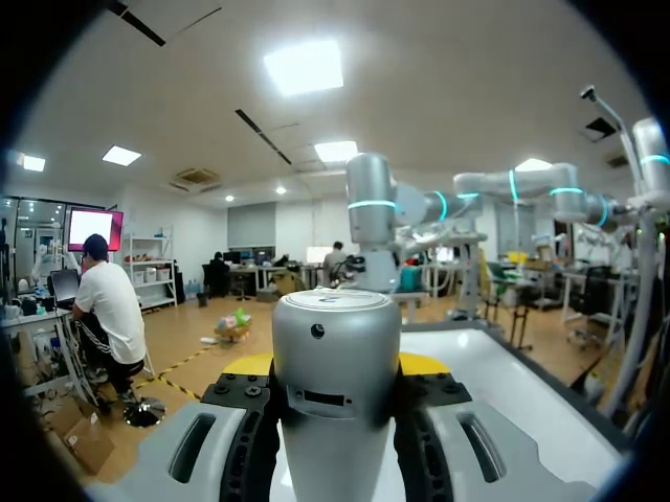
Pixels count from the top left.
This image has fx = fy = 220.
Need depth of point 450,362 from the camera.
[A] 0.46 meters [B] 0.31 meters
A

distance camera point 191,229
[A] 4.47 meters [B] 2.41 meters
A

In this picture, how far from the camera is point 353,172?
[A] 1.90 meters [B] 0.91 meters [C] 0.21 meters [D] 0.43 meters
D

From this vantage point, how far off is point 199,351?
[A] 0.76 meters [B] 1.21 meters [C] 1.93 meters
C

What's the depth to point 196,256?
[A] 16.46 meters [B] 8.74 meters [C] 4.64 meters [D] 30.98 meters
C

